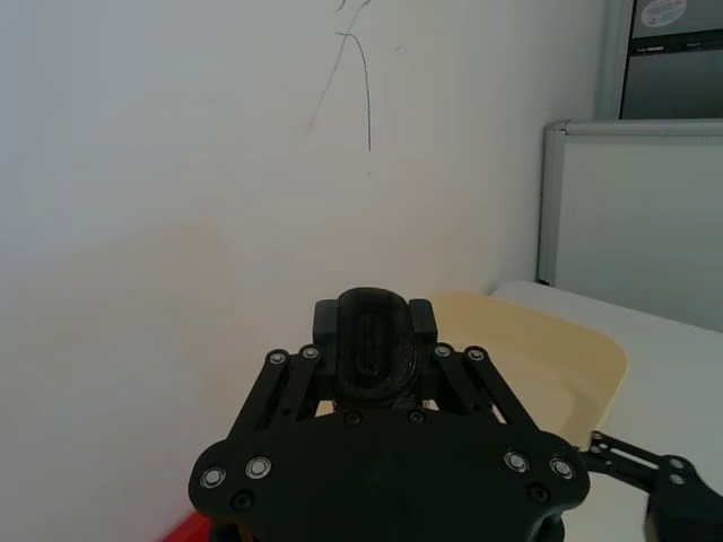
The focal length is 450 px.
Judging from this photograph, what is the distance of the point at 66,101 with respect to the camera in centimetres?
25.0

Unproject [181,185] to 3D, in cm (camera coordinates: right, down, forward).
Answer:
(-12.8, -6.2, 31.7)

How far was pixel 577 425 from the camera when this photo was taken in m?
0.50

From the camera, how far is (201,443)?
0.40 m

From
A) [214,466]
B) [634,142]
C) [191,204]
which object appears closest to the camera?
[214,466]

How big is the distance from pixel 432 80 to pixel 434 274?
26.3cm

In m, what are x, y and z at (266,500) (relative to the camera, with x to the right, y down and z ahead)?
(-0.021, 0.051, 0.099)

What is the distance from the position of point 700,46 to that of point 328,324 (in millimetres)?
1210

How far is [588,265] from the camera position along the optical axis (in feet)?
2.97

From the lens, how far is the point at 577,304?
71.9cm

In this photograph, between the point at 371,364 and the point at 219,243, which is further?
the point at 219,243

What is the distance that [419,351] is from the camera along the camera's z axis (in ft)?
0.52

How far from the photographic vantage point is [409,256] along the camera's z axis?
580 millimetres

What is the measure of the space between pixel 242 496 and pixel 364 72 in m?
0.40

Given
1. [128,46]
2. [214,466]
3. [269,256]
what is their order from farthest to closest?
[269,256] > [128,46] > [214,466]

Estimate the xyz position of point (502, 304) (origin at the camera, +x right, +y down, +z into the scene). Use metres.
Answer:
(0.186, 0.042, 0.583)

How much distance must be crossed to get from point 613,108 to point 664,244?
1.438 ft

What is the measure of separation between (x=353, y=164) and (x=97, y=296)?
26.0 centimetres

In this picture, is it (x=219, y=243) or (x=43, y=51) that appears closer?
(x=43, y=51)

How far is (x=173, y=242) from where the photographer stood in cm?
32.5

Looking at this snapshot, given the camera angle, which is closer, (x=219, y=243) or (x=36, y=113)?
(x=36, y=113)

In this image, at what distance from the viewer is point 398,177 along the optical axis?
1.681 feet

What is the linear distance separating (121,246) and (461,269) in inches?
20.65
